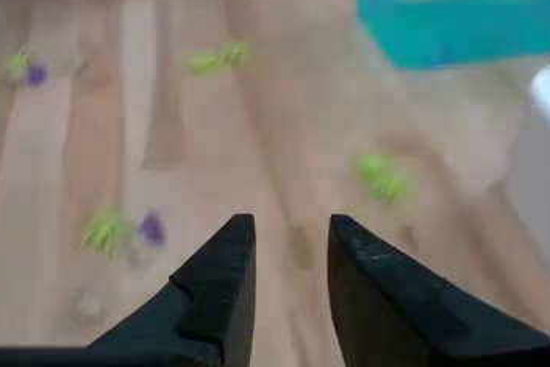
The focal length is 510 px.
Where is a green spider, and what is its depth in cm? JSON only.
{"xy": [105, 236], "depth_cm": 31.0}
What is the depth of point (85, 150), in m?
0.362
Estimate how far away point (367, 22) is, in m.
0.465
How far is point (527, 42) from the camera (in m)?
0.428
